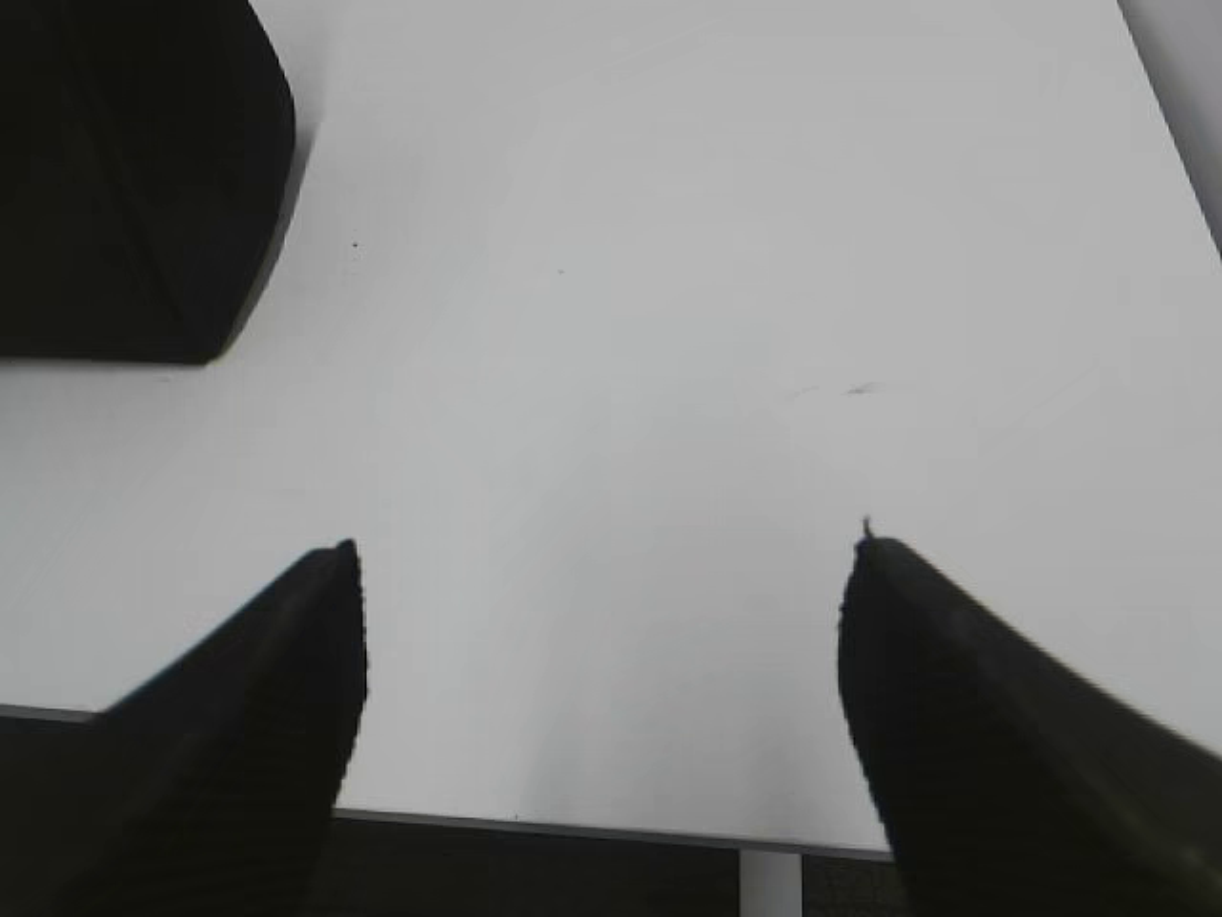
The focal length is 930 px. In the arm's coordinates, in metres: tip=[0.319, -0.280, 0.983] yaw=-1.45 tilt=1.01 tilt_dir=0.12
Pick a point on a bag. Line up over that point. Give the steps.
Bag: at (134, 172)
Spot straight below the gripper: (593, 875)
Offset right in the image ≈ -0.163 m
Offset up in the image ≈ 0.219 m
Image right, in the arm's axes = (cos(yaw), sin(yaw)) = (cos(-1.45), sin(-1.45)) = (0.121, -0.993)
Image up, in the arm's axes = (-sin(yaw), cos(yaw)) = (0.993, 0.121)
Move = offset right · image right + offset up · image up = -0.163 · (0.121, -0.993) + 0.219 · (0.993, 0.121) = (0.198, 0.188) m
New position = tip + move = (0.319, -0.280) + (0.198, 0.188) = (0.517, -0.092) m
Distance to move = √(0.198² + 0.188²) = 0.273 m
Lined up before moving (within 0.02 m)? 0.273 ≥ 0.02, so no
